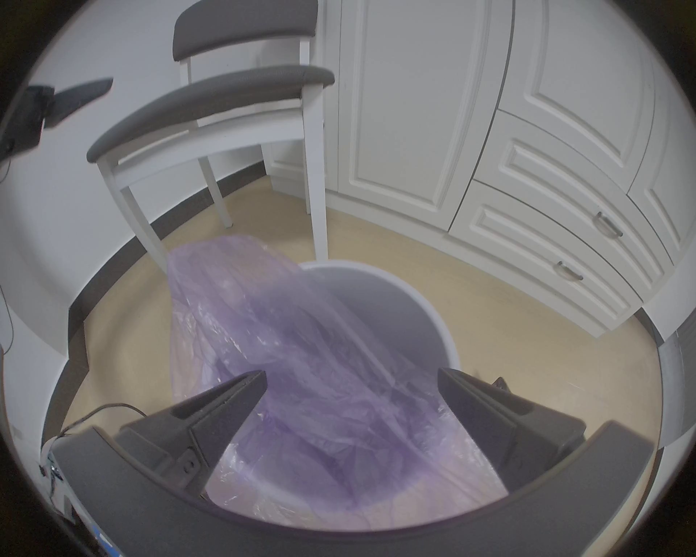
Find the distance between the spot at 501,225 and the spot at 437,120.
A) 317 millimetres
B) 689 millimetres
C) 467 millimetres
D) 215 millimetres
A
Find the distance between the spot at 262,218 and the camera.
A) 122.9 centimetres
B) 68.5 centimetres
B
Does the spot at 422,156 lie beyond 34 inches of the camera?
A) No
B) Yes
A
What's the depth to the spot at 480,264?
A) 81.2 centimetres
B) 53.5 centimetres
B
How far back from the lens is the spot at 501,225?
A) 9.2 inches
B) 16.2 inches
B
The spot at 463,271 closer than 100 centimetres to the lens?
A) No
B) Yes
B
